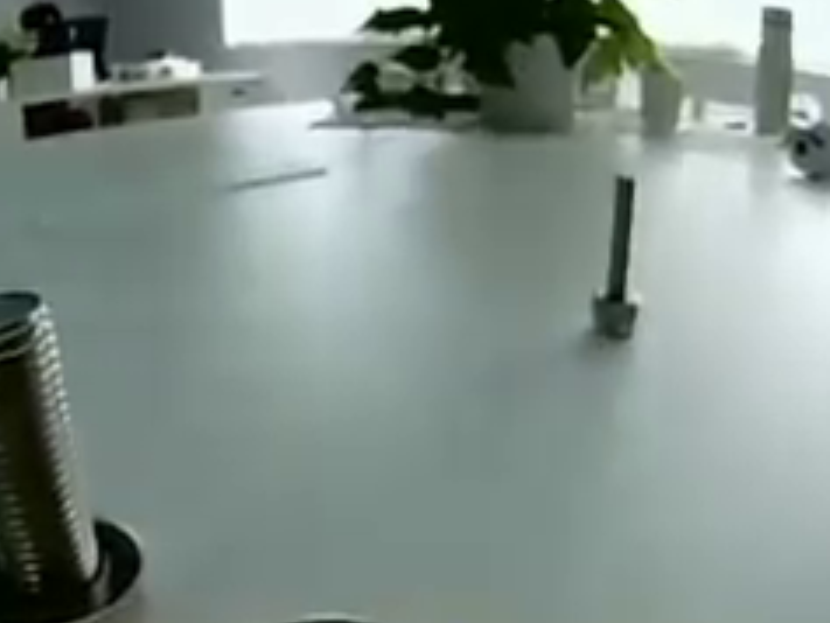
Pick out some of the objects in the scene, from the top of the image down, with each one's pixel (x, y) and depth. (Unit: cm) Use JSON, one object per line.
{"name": "clear bottle", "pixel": [775, 61], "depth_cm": 90.3}
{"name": "metal bolt", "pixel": [614, 313], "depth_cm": 25.1}

